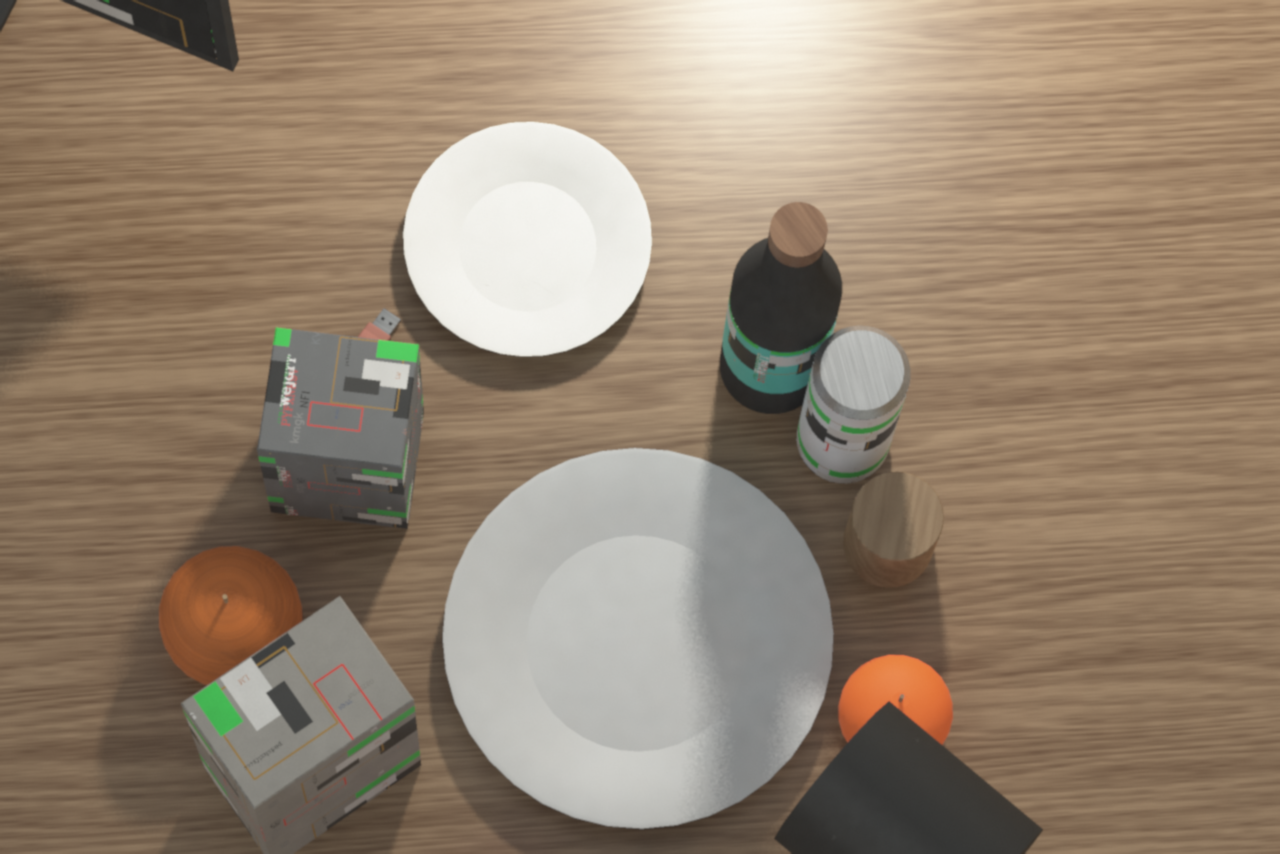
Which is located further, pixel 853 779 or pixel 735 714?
pixel 735 714

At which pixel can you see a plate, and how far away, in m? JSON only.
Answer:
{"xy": [638, 638], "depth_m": 2.221}

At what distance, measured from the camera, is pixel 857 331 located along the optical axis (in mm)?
2140

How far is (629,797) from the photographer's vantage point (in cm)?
218.4

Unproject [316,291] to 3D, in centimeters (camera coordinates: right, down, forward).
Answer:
(-18.6, -7.8, 227.8)

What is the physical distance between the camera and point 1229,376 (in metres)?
2.280

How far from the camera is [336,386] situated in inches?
83.86

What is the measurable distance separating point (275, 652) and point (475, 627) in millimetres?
188

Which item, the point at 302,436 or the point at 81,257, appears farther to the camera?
the point at 81,257

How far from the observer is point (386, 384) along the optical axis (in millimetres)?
2131

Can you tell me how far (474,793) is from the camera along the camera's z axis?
2.197 metres

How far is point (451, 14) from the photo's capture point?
7.644 ft

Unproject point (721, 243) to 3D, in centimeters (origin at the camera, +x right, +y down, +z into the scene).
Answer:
(4.7, -10.6, 229.4)

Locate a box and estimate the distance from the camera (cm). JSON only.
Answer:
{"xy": [305, 730], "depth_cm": 203.6}

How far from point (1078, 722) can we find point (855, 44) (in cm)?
42.3

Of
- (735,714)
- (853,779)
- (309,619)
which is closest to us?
(853,779)

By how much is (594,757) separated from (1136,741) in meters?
0.303

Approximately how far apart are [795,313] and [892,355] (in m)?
0.061

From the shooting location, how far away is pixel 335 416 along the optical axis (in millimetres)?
2125
